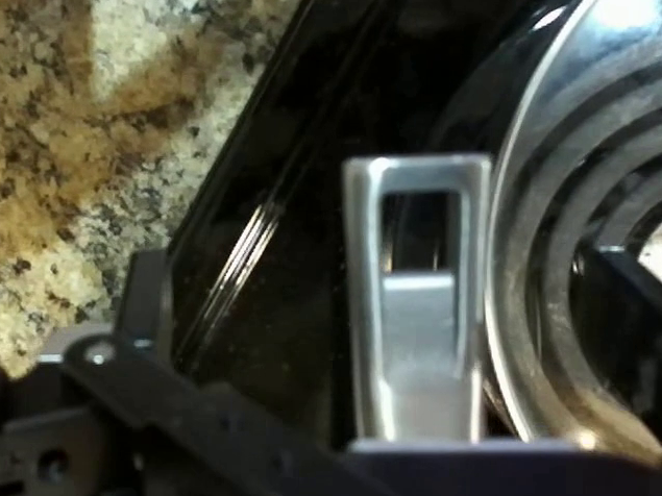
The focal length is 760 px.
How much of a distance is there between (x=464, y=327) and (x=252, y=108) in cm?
9.5

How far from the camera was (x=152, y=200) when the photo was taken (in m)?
0.290

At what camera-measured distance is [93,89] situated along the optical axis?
0.280 m

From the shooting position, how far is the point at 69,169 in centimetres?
28.6

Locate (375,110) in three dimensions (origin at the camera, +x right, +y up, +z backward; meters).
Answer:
(0.013, 0.041, -0.228)

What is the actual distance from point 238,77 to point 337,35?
0.233 ft

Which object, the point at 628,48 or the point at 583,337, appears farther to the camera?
the point at 628,48

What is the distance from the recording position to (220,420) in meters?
0.093

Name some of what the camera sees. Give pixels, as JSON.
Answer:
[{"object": "steel pot handle", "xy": [420, 349]}]

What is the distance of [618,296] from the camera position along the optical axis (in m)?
0.154

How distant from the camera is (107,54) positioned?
0.277 m

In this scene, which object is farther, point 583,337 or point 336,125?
point 336,125

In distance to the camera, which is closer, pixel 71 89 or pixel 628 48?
pixel 628 48

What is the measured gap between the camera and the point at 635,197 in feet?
0.744

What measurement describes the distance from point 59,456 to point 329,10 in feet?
0.492

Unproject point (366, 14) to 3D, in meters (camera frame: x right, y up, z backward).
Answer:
(0.010, 0.067, -0.218)

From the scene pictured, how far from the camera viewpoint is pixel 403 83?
8.93 inches
